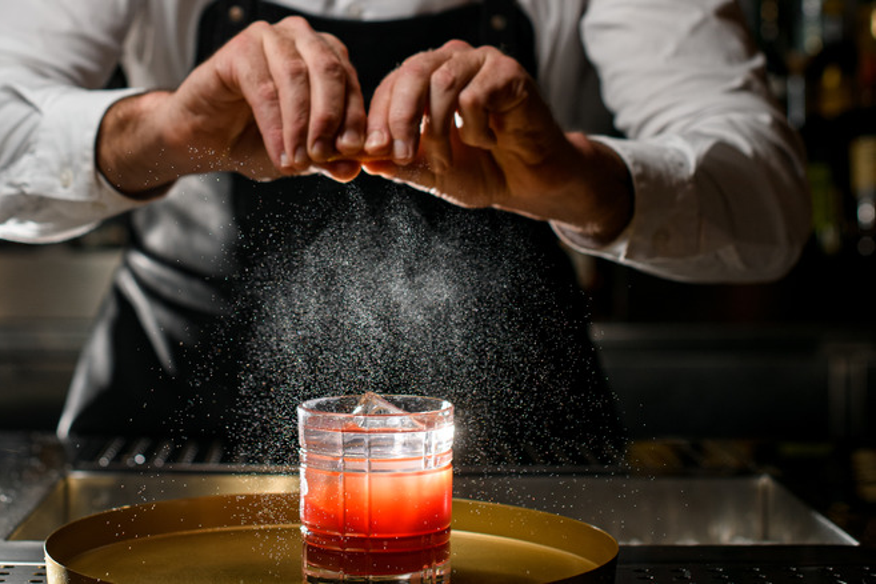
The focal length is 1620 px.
I need the length of the glass rim. In centimetres, please. Round it.
Answer: 8
the orange cocktail drink, width
In centimetres, please. Round it.
Answer: 8
For this image, determine the depth of the glass rim. In centimetres, please. Round it.
Answer: 93
Let me check the distance from the orange cocktail drink at pixel <376, 472> to the ice cube at pixel <383, 415>. In centimetres, please. Round it.
Answer: 3
Checking: how far is the ice cube at pixel <383, 415> from my camera right now? In centimetres, please. Round it.
Answer: 86
